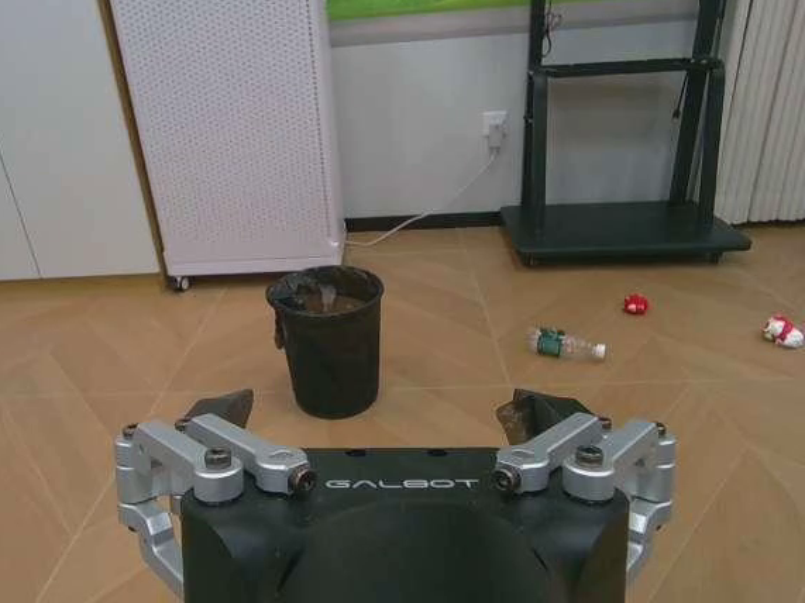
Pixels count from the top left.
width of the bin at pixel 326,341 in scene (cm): 21
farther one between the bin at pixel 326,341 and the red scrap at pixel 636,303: red scrap
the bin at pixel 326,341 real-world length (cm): 33
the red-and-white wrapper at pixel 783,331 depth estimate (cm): 129
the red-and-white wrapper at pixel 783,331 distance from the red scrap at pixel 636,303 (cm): 32
